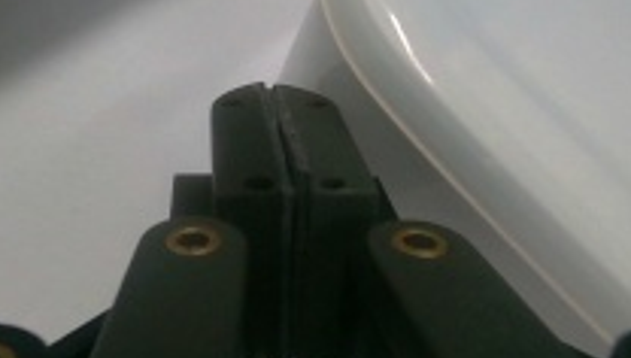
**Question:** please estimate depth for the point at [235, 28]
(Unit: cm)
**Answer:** Close to 15.4 centimeters.

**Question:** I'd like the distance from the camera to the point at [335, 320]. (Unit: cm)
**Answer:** It's about 8.4 centimeters away.

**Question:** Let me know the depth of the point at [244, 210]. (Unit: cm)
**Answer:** Estimated at 8.2 centimeters.

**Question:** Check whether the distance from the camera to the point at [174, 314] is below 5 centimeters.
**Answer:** no

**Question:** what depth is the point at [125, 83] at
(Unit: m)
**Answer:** Its depth is about 0.138 meters.

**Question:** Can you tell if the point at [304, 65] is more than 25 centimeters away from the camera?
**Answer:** no

